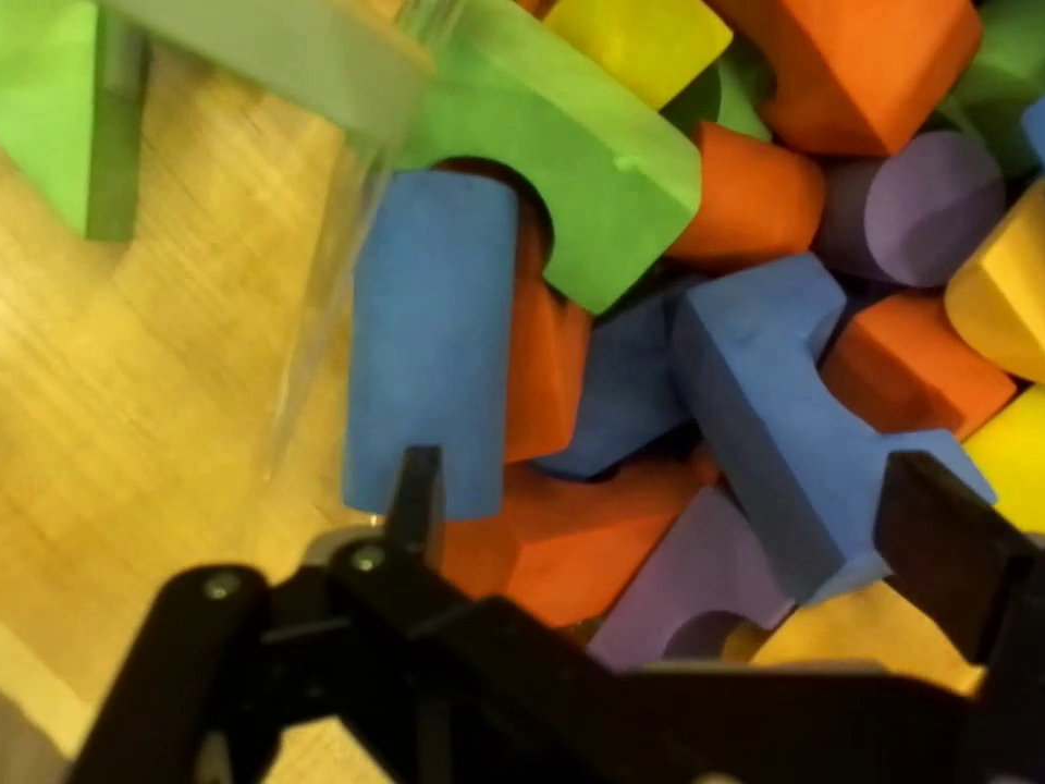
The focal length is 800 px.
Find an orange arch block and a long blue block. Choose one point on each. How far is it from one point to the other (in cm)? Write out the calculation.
Orange arch block: at (905, 374), depth ≈ 20.1 cm
Long blue block: at (435, 265), depth ≈ 18.3 cm
Offset in the image plane ≈ 11.9 cm
Depth offset = 20.1 - 18.3 = 1.8 cm
Distance = √(offset in the image plane² + depth offset²) = √(11.9² + 1.8²) = 12.0 cm
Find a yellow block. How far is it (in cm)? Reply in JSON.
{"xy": [1031, 306], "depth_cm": 18.3}
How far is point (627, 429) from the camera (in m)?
0.238
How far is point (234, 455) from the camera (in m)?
0.272
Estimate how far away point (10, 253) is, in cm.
25.3
